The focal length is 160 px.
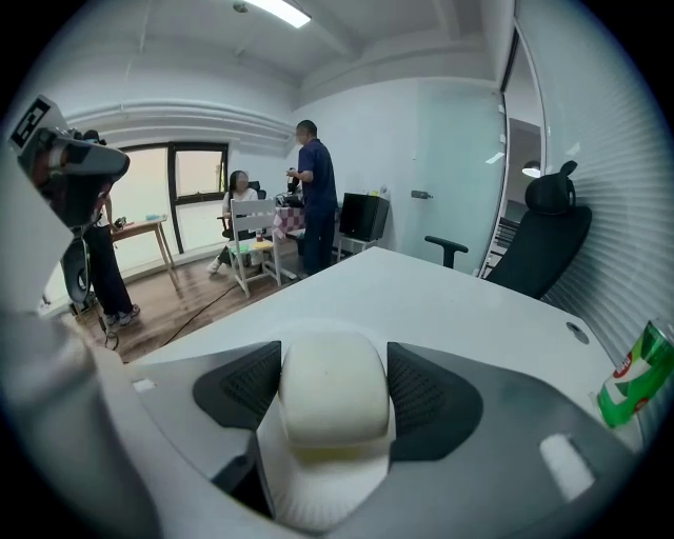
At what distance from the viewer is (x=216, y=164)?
201.8cm

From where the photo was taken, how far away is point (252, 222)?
1155 mm

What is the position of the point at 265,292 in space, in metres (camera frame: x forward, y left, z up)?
(1.482, 0.707, -0.261)

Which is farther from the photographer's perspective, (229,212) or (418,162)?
(229,212)

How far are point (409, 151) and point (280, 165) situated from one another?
7.536 ft

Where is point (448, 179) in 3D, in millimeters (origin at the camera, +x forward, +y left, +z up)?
(1317, -1135, 887)

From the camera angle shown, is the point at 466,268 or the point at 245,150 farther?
the point at 245,150

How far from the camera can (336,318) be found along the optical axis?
177 mm

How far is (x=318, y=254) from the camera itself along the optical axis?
5.270 feet

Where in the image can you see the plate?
(317,490)

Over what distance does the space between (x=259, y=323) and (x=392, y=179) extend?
2.005 m

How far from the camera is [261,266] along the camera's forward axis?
190.4 cm

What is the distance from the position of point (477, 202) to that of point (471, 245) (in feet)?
1.466

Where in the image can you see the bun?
(332, 393)

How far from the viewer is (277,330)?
15.5 cm

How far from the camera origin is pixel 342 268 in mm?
295

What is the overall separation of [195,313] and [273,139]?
293.8 centimetres

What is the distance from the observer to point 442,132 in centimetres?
116.6

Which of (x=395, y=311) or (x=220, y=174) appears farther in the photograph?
(x=220, y=174)
